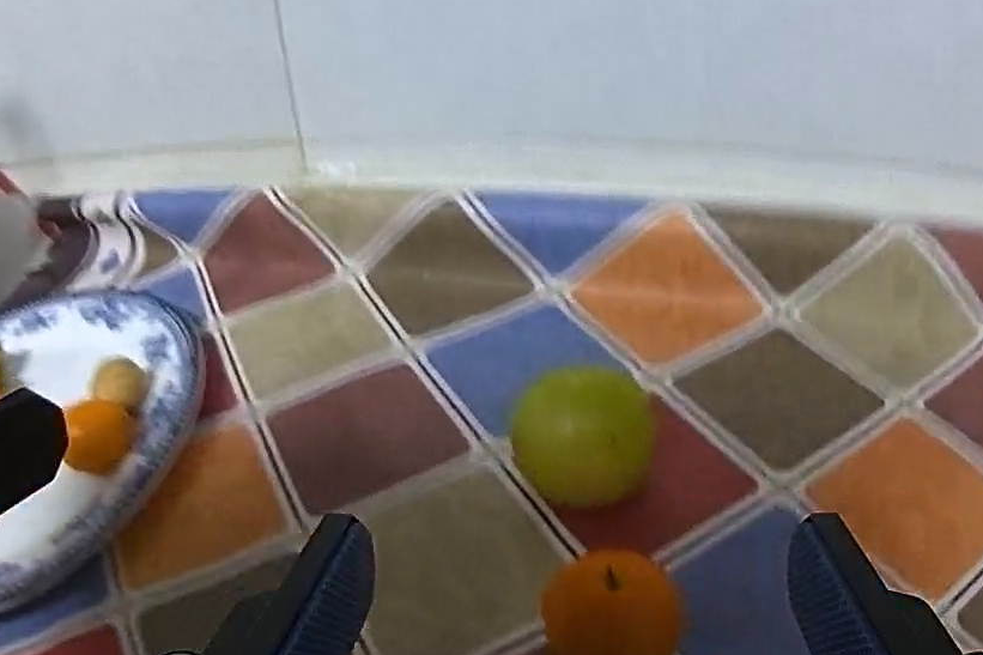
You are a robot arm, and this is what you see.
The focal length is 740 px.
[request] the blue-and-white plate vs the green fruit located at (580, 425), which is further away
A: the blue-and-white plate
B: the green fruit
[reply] A
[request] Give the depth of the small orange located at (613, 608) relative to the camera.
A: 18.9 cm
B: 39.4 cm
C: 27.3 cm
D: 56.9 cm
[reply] A
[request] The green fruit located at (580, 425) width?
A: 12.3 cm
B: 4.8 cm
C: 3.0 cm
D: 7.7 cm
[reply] B
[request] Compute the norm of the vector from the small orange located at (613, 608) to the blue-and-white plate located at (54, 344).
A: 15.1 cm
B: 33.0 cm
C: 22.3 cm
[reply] B
